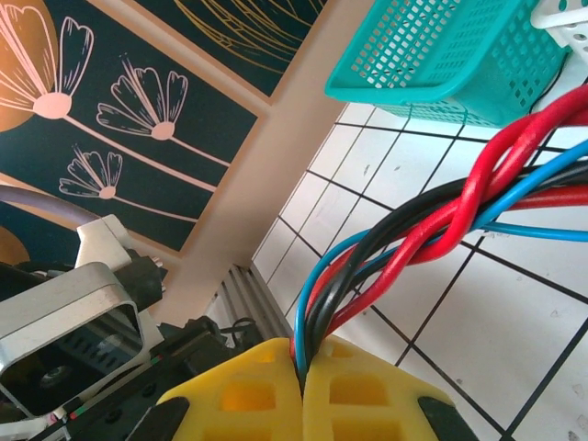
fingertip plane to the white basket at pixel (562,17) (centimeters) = 21
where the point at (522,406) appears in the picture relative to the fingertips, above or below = below
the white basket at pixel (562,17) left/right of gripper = right
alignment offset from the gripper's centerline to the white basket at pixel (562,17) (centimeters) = 18 right, 9 up
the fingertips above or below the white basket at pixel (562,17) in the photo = below
